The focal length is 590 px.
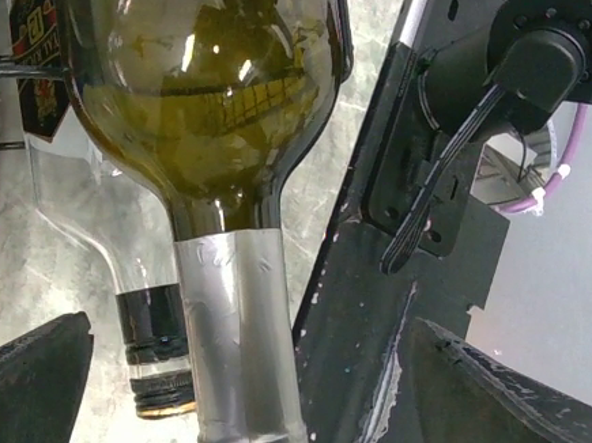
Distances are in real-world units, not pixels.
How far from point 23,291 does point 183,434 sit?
0.350ft

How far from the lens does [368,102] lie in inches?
14.55

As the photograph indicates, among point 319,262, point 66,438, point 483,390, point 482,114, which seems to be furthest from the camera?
point 319,262

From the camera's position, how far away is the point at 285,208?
335mm

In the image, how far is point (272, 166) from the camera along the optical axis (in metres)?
0.15

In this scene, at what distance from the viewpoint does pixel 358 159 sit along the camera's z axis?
1.179ft

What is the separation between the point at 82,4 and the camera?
13.7cm

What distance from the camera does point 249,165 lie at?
0.15m

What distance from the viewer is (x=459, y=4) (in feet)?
1.31

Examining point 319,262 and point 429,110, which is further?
point 429,110

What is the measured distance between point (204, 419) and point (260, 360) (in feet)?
0.07

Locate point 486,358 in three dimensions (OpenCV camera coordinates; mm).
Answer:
(37, 26, 113)

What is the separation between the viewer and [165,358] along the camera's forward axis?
0.740ft

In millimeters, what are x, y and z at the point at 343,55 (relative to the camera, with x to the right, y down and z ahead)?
(13, -45, 164)

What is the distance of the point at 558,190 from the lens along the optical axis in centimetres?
43.9

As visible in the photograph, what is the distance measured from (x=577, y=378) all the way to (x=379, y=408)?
179mm

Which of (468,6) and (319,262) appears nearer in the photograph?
(319,262)

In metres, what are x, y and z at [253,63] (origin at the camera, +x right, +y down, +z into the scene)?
(-0.010, -0.037, 0.142)

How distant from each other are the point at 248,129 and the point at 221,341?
53 mm

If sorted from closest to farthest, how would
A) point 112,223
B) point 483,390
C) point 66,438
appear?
point 483,390, point 66,438, point 112,223

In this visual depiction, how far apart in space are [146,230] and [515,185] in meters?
0.27

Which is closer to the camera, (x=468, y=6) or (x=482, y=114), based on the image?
(x=482, y=114)

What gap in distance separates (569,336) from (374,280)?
0.18 metres
